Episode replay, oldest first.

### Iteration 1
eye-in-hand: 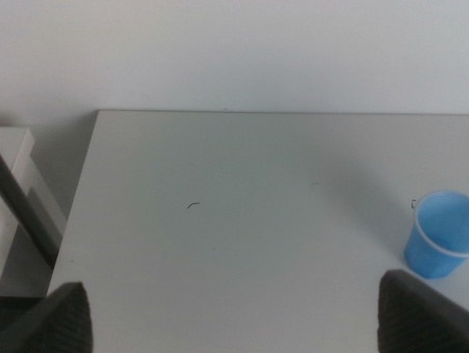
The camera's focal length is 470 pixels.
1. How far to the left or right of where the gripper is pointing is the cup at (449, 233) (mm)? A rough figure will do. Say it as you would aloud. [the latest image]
Right: two hundred twenty-six millimetres.

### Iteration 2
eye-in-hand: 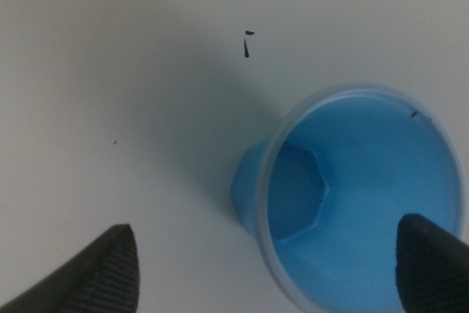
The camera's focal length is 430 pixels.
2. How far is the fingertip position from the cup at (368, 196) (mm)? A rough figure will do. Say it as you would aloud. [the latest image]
Seventy-four millimetres.
